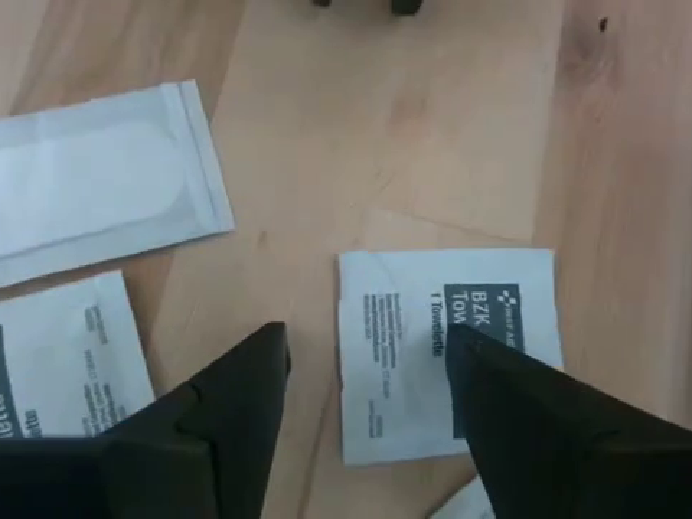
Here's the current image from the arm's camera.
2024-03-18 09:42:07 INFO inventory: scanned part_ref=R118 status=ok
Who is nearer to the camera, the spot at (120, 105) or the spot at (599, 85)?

the spot at (120, 105)

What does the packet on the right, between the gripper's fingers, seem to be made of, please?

Paper or a paper-like foil wrapper

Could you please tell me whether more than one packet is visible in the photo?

Yes, more than one.

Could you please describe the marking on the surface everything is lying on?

Wood grain with a dark knot

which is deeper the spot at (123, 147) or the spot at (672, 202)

the spot at (672, 202)

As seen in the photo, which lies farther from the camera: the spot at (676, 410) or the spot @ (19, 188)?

the spot at (676, 410)

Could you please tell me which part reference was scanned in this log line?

R118

